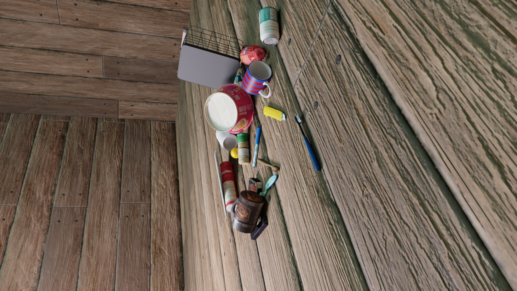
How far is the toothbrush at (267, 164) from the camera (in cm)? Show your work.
Edge pixels: (257, 159), (279, 170)
Real size across the view ≈ 7.3 cm
Apparent size = √((279 − 257)² + (170 − 159)²) = 25 px
Focal length ≈ 370 px
Distance = focal length × real size / apparent size = 370 × 7.3 / 25 = 108.0 cm
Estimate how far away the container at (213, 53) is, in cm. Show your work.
Edge pixels: (180, 48), (240, 65)
Real size across the view ≈ 22.6 cm
Apparent size = √((240 − 180)² + (65 − 48)²) = 62 px
Distance = focal length × real size / apparent size = 370 × 22.6 / 62 = 134.9 cm
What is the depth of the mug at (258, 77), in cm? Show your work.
Edge pixels: (256, 60), (256, 95)
Real size across the view ≈ 10.5 cm
Apparent size = 95 − 60 = 35 px
Distance = focal length × real size / apparent size = 370 × 10.5 / 35 = 111.0 cm
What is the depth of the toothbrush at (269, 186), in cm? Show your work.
Edge pixels: (276, 174), (260, 195)
Real size across the view ≈ 7.9 cm
Apparent size = √((276 − 260)² + (195 − 174)²) = 26 px
Distance = focal length × real size / apparent size = 370 × 7.9 / 26 = 112.4 cm
